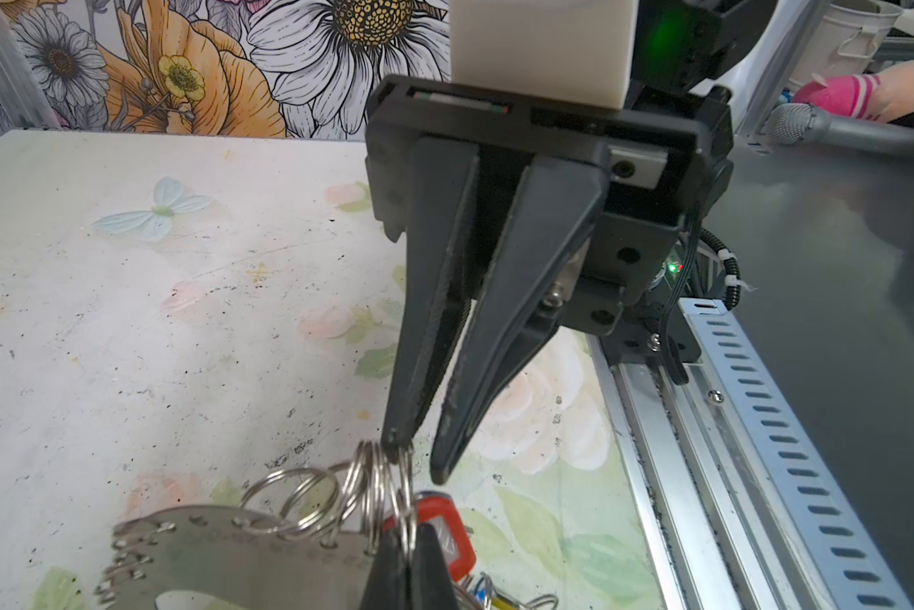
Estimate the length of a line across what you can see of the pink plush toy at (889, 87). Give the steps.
True size ≈ 5.9 cm
Endpoints: (887, 69), (894, 118)
Size in the image = √((894 − 887)² + (118 − 69)²) = 49 px
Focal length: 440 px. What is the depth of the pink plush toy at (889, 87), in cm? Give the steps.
Depth = focal length × true size / size in the image = 440 × 5.9 / 49 = 53.0 cm
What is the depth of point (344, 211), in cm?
47.6
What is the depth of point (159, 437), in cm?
29.4
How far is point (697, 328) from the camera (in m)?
0.363
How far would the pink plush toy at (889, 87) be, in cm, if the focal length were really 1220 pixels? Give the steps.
Depth = focal length × true size / size in the image = 1220 × 5.9 / 49 = 146.9 cm
